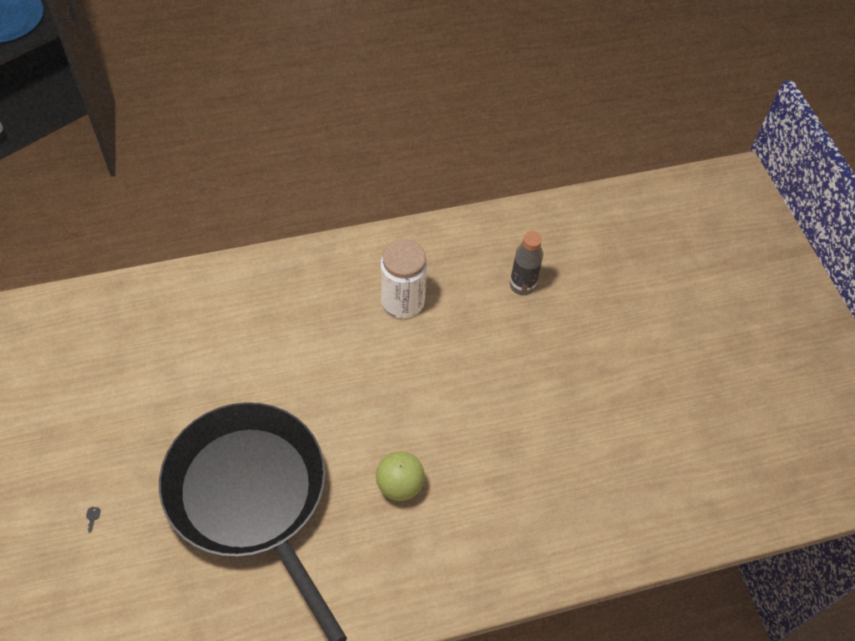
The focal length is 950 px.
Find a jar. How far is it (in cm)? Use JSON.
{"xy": [403, 279], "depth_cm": 148.9}
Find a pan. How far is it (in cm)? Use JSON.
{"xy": [247, 488], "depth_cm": 141.0}
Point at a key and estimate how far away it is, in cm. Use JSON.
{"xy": [93, 517], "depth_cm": 137.8}
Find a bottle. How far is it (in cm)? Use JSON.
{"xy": [527, 264], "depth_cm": 154.5}
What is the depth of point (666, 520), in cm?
141.4
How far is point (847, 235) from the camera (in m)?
1.59
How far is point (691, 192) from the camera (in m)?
1.76
